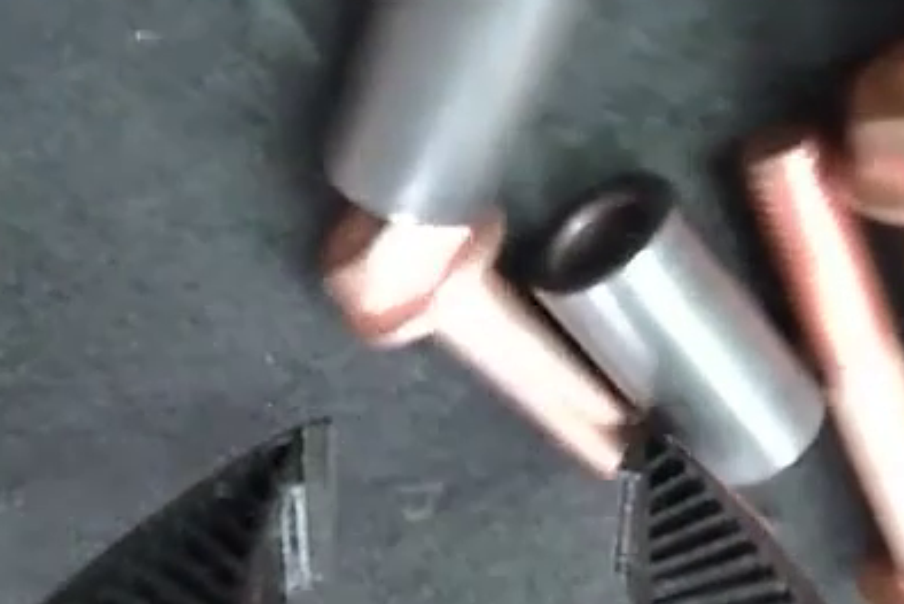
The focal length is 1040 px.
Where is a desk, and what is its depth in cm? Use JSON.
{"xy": [1, 196], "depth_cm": 11.8}
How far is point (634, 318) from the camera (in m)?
0.114
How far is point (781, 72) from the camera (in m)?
0.107
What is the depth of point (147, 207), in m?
0.117
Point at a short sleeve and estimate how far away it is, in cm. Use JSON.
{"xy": [675, 336], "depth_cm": 11.5}
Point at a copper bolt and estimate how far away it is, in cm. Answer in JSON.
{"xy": [480, 322], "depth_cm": 11.8}
